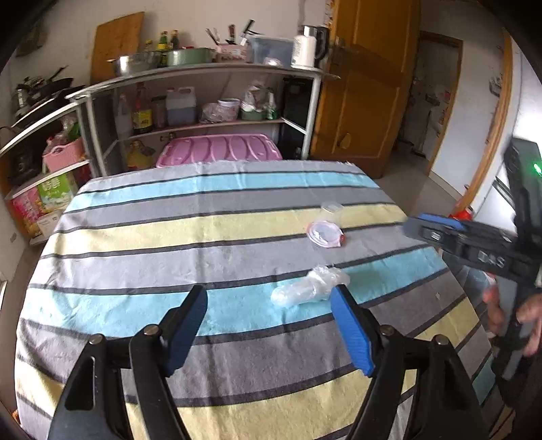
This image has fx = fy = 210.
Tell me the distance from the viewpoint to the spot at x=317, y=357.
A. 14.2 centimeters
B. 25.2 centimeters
A
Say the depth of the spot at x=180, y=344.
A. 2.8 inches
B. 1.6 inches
A
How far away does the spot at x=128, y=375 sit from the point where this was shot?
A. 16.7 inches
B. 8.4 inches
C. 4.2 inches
C
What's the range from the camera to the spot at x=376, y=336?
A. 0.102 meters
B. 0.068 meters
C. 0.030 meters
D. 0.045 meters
B
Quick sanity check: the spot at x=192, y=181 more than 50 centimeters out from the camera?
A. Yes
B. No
B
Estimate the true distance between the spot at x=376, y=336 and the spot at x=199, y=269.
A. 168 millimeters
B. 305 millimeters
A
